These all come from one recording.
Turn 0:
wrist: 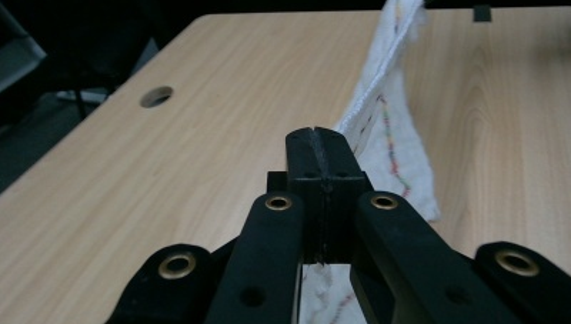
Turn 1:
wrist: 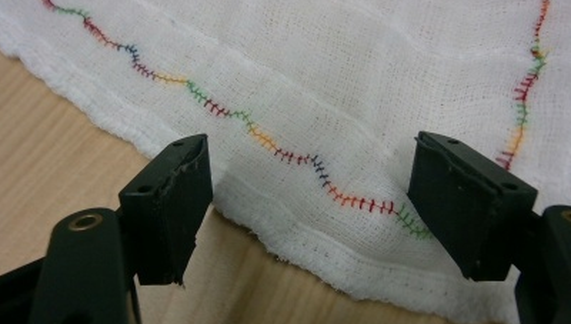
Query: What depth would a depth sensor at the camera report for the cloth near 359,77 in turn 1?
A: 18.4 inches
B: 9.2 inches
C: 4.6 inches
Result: C
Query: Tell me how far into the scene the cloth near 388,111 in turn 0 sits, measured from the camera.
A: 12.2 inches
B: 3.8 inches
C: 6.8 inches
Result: A
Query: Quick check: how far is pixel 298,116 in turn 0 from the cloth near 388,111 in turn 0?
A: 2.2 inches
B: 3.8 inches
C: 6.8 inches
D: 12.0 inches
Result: B
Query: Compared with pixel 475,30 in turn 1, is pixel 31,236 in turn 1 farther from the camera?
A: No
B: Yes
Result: A
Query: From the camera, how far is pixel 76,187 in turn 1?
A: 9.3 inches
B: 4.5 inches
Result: B
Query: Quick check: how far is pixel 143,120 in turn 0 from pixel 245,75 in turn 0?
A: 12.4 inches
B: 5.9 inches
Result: B
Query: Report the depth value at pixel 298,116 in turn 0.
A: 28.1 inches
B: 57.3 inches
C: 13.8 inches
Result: C
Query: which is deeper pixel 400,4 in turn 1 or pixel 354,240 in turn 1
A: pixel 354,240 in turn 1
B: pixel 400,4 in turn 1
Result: B
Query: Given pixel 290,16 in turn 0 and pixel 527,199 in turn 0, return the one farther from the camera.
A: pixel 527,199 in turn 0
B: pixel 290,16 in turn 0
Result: B
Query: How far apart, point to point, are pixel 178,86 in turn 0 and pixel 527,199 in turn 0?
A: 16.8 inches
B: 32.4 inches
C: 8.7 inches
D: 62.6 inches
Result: A
